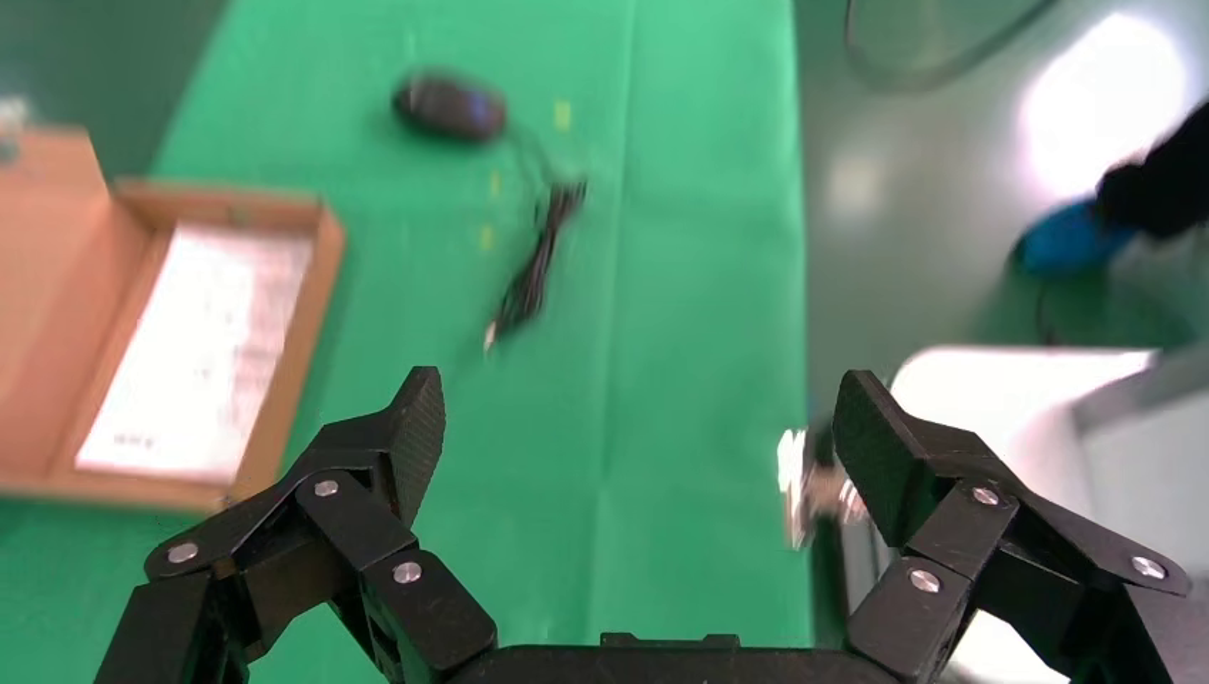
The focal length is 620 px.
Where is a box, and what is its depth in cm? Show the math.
Pixel: (94, 241)
Edge pixels: (144, 504), (173, 186)
Apparent span = √((173 − 144)² + (504 − 186)²) = 319 px
Real span ≈ 24.7 cm
Depth = focal length × real span / apparent span = 620 × 24.7 / 319 = 48.0 cm
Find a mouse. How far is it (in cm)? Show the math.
Pixel: (451, 107)
Edge pixels: (396, 89), (503, 125)
Apparent span = √((503 − 396)² + (125 − 89)²) = 113 px
Real span ≈ 9.8 cm
Depth = focal length × real span / apparent span = 620 × 9.8 / 113 = 53.8 cm
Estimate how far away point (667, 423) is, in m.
0.452
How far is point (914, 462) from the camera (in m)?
0.119
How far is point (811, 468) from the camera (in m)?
0.438
